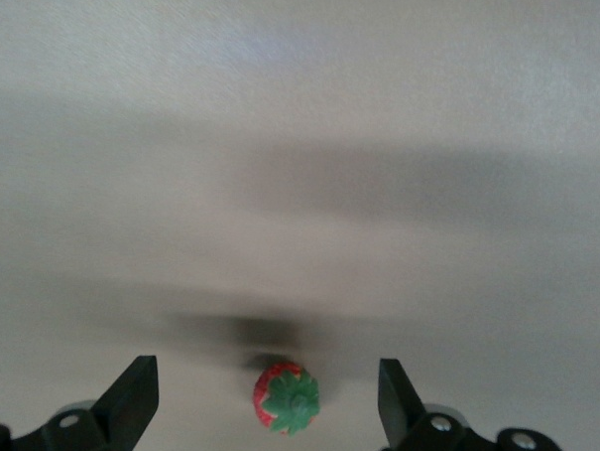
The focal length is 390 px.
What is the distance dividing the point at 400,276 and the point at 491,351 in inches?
2.55

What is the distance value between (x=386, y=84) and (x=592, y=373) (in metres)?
0.182

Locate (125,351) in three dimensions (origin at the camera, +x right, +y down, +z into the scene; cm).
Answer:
(-9.2, 6.6, 20.0)

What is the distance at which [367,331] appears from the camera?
19.4 cm

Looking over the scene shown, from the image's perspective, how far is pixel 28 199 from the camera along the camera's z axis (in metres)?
0.176

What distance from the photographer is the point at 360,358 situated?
198 mm

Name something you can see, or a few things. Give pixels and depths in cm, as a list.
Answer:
- berry (286, 396): 17.3 cm

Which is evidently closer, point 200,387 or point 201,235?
point 201,235

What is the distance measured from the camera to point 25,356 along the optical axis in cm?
20.2

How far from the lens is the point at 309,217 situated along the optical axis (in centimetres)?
17.6

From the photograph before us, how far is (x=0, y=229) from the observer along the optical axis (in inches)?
7.12

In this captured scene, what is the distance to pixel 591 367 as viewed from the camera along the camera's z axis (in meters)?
0.197

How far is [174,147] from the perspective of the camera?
0.551 feet

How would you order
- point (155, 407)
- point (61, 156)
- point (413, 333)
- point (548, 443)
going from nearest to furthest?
point (548, 443) → point (155, 407) → point (61, 156) → point (413, 333)

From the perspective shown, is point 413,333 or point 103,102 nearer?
point 103,102

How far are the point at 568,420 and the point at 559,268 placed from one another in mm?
92

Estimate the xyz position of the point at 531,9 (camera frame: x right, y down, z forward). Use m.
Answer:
(0.091, -0.085, 0.150)
